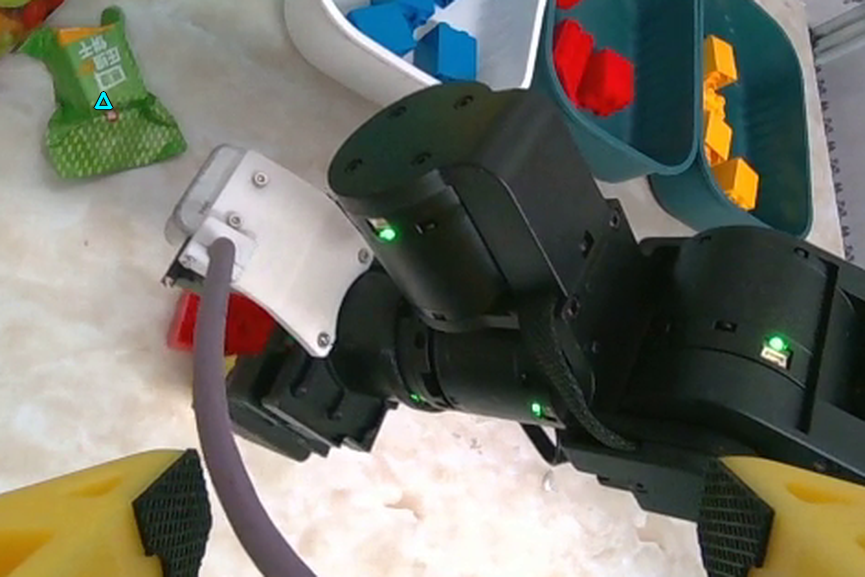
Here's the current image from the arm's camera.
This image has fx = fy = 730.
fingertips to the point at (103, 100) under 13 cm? No.
